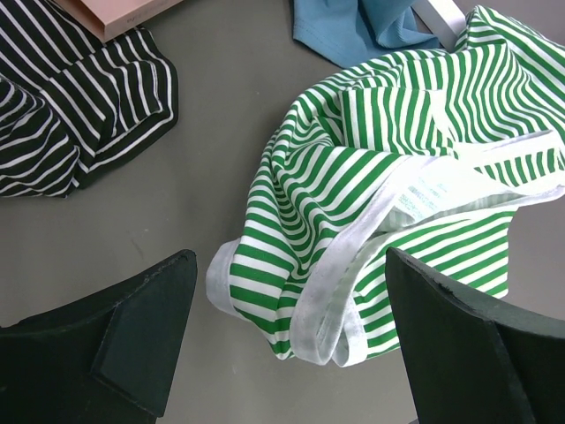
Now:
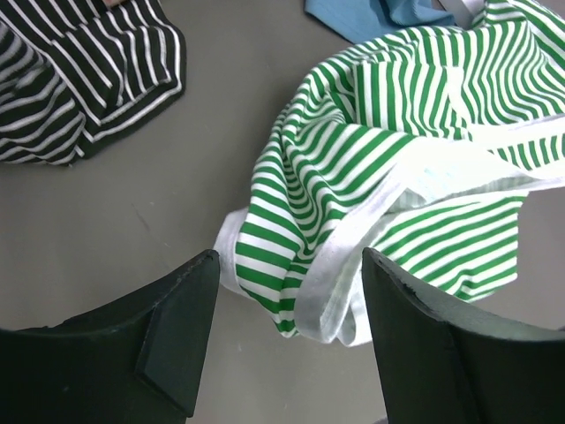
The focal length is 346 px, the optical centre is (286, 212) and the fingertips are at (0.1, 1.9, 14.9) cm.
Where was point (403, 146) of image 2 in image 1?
[390, 164]
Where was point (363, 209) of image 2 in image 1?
[354, 228]
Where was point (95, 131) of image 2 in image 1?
[91, 162]
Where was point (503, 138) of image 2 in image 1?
[489, 155]
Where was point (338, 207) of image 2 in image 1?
[330, 226]
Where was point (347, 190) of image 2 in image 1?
[338, 210]
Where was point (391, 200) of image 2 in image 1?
[381, 217]
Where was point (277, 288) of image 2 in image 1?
[272, 307]
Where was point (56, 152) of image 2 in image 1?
[52, 185]
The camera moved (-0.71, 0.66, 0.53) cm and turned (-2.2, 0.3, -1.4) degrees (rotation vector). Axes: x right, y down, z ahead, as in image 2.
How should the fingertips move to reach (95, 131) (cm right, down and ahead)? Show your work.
Same point in image 1: (91, 162)
Lens distortion: small, but there's too little parallax to triangulate reliably
Depth by eye ≈ 20.3 cm
Right of the camera ≈ -11.4 cm
Down from the camera ≈ -4.8 cm
Offset = (right, down, depth) − fingertips = (-11.4, -4.8, 20.3) − (0.1, 1.9, 14.9) = (-11.5, -6.7, 5.4) cm
Between the fingers? no
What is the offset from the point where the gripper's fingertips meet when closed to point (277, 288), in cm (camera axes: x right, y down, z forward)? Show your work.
Same point in image 1: (272, 307)
Lens distortion: small
Without the rotation = (272, 307) rotated by (2.2, -0.3, 1.4) degrees = (268, 292)
Parallax in x = 268 − 277 = -9 px, too small to triangulate
Depth by eye ≈ 15.2 cm
Right of the camera = (x − centre x) × depth / focal length = (277 − 286) × 15.2 / 346 = -0.4 cm
Down from the camera = (y − centre y) × depth / focal length = (288 − 212) × 15.2 / 346 = 3.3 cm
Offset = (right, down, depth) − fingertips = (-0.4, 3.3, 15.2) − (0.1, 1.9, 14.9) = (-0.5, 1.4, 0.3) cm
Between the fingers? maybe
